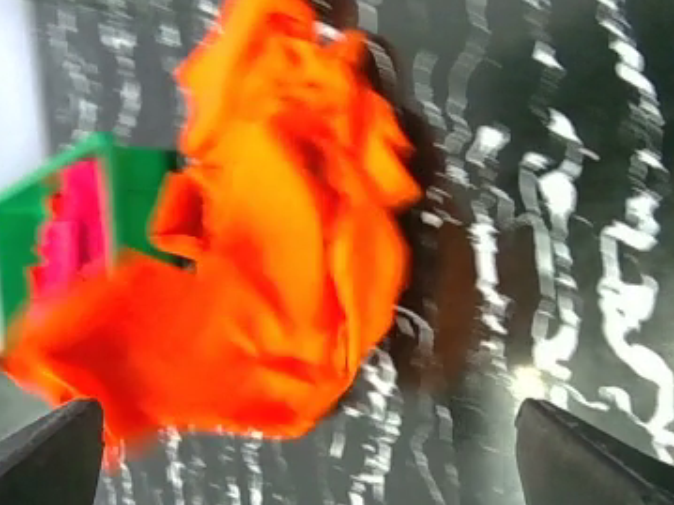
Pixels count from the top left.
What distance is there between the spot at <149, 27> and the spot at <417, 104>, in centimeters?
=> 34.3 cm
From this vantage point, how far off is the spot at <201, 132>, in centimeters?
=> 54.4 cm
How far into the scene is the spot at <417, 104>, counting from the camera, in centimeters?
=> 41.3 cm
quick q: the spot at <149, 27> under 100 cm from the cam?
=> yes
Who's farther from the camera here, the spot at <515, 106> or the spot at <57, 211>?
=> the spot at <57, 211>
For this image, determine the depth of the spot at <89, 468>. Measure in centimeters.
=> 13.4 cm
